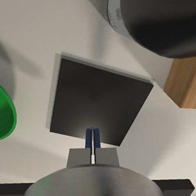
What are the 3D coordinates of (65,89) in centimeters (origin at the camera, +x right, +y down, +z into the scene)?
(-3.6, -0.9, 14.3)

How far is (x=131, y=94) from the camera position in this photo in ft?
0.483

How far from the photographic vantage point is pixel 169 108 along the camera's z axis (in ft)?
0.532

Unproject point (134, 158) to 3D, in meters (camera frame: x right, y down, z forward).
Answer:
(0.057, 0.095, 0.209)

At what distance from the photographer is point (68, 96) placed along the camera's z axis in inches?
5.82

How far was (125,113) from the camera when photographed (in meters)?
0.160

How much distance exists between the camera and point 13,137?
0.603 feet

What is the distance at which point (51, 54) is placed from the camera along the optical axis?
0.128 m

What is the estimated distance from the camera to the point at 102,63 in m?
0.134

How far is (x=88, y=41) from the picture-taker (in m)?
0.123

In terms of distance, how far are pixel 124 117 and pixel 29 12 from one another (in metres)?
0.143

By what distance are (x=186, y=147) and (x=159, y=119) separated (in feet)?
0.242

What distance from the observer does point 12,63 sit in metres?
0.132

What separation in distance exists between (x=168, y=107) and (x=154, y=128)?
0.035 meters

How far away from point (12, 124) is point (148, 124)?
16.5 centimetres

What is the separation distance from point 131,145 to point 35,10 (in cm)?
19.4

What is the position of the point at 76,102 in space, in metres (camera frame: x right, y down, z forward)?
(-0.025, 0.005, 0.152)
